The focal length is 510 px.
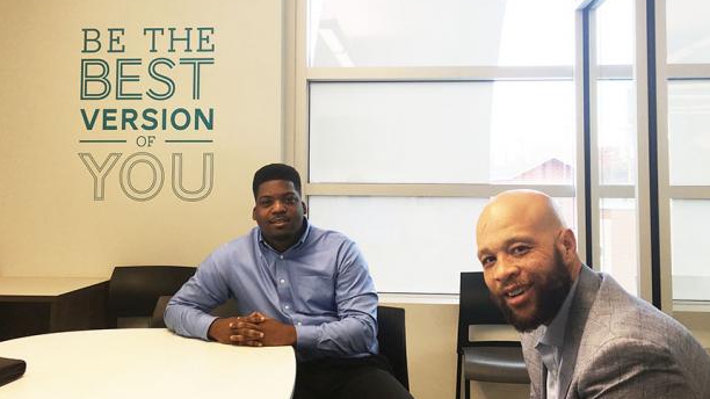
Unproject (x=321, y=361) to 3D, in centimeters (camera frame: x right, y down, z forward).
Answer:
(-13, 64, 199)

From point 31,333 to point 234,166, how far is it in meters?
1.53

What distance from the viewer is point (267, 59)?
10.4 ft

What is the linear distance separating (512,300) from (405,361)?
3.47 feet

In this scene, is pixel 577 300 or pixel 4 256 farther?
pixel 4 256

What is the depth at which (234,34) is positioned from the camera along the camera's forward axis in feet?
10.5

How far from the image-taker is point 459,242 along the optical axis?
10.8 ft

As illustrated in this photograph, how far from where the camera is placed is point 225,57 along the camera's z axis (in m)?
3.18

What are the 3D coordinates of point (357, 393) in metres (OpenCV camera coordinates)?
(0.01, 0.69, 1.80)

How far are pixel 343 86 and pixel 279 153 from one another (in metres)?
0.64

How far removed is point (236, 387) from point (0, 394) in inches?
21.9

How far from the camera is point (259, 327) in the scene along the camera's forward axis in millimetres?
1780

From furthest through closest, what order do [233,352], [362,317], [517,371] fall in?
1. [517,371]
2. [362,317]
3. [233,352]

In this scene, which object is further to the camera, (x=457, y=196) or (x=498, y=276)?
(x=457, y=196)

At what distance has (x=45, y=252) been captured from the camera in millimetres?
3209

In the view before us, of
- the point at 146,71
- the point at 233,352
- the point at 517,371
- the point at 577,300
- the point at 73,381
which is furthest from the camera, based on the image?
the point at 146,71

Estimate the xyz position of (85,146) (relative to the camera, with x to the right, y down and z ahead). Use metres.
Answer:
(-1.70, -0.33, 3.21)

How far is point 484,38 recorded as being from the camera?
3.30m

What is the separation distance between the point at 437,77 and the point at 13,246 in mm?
2896

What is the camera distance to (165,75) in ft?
10.5

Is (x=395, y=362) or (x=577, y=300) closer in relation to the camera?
(x=577, y=300)

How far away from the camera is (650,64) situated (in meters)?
2.24

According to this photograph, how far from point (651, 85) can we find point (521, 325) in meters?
1.64
